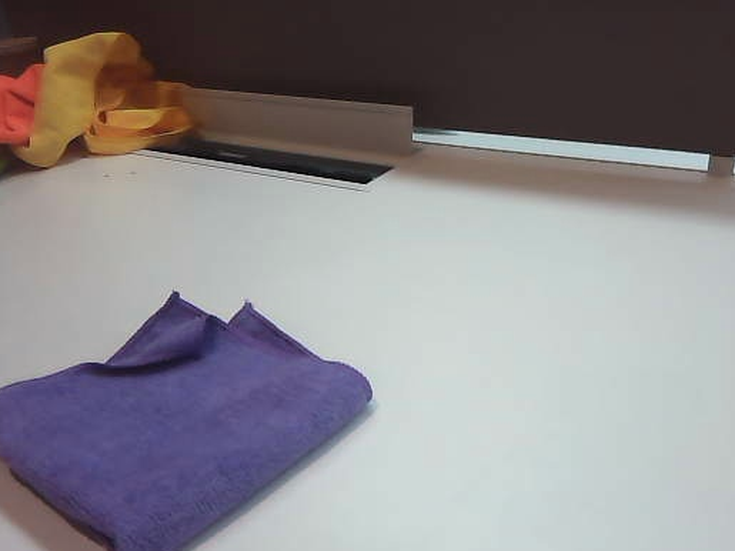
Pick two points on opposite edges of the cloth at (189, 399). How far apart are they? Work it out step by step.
Real size ≈ 16.0 cm
Edges: (45, 503), (283, 332)
Size in pixels = sqrt((283 - 45)^2 + (503 - 332)^2) = 293 px
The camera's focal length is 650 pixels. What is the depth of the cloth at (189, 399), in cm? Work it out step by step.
Distance = focal length * real size / size in pixels = 650 * 16.0 / 293 = 35.5 cm
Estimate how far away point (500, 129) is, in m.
0.701
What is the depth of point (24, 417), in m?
0.341
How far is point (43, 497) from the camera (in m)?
0.330
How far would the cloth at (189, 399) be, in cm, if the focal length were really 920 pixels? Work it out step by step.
Distance = focal length * real size / size in pixels = 920 * 16.0 / 293 = 50.2 cm
